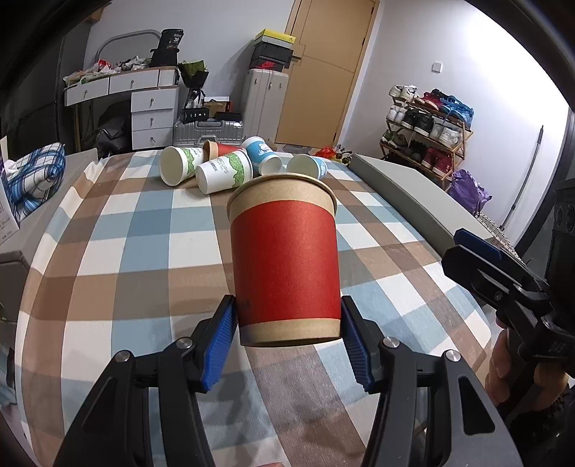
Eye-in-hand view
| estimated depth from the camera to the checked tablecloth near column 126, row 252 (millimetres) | 217 |
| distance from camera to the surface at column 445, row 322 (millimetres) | 245 |
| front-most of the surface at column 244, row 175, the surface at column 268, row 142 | surface at column 244, row 175 |
